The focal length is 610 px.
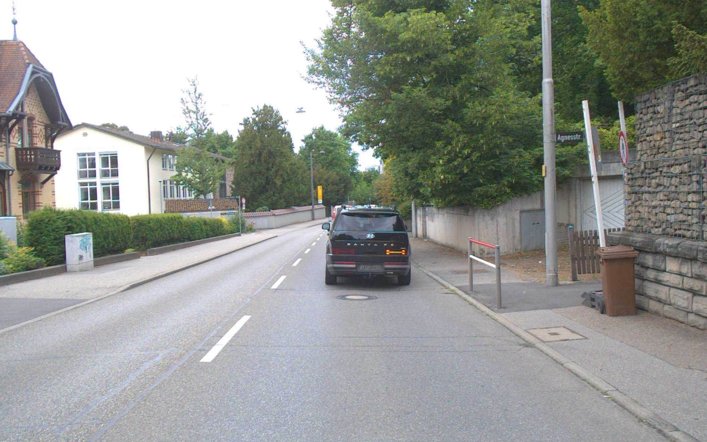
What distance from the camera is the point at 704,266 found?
23.9 ft

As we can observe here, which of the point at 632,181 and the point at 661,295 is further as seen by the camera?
the point at 632,181

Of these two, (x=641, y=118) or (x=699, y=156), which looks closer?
(x=699, y=156)

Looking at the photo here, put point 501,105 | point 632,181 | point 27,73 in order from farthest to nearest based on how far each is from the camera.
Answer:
point 27,73 > point 501,105 > point 632,181

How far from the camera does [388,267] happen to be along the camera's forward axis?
12.5m

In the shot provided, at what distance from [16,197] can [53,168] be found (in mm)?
2698

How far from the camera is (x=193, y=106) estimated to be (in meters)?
65.2

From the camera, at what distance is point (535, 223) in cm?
1961

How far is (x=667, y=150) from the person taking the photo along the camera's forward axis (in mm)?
8674

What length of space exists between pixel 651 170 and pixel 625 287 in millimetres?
1671

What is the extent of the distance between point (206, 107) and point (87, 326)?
189ft

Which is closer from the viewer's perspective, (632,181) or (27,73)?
(632,181)

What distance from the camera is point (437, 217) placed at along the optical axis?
2722 cm

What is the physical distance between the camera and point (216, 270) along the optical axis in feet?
63.1

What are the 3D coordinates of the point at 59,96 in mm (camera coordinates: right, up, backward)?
(-17170, 6941, -35903)

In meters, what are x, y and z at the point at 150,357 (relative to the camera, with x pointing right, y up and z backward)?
(-2.27, -1.45, -6.88)

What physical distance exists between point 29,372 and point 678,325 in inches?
299

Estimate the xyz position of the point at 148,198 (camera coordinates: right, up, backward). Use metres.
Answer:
(-20.06, 2.09, -60.25)

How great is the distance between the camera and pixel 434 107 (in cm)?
1864

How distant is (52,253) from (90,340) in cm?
1128

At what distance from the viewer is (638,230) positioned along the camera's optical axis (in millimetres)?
9226

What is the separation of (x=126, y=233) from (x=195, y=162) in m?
52.4

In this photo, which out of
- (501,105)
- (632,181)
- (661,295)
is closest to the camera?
(661,295)
